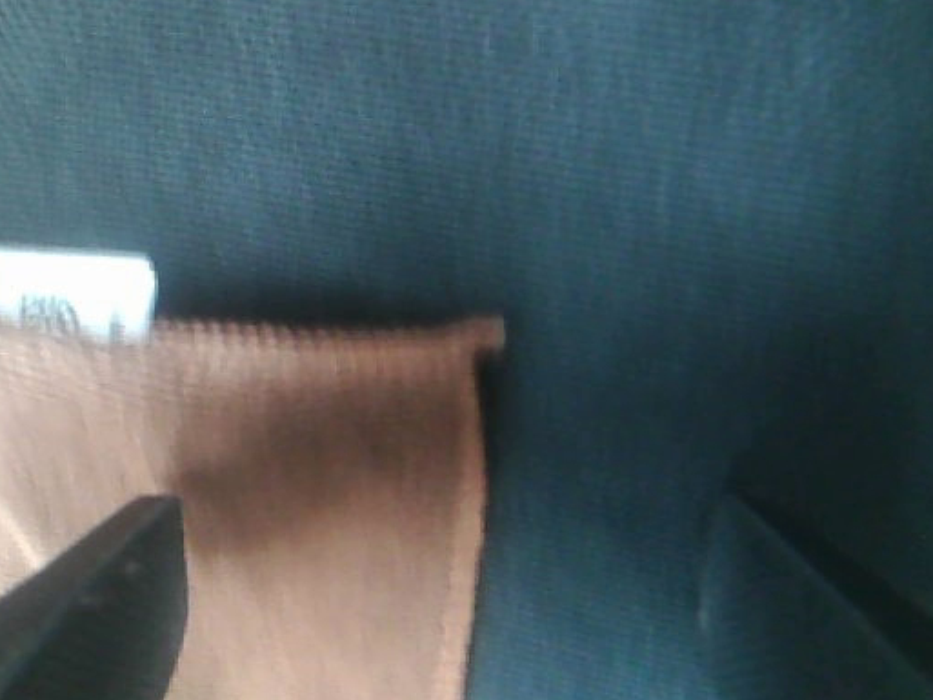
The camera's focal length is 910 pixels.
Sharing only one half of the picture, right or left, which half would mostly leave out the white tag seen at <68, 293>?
Right.

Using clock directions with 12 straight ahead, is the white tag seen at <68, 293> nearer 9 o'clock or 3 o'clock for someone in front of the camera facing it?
3 o'clock.

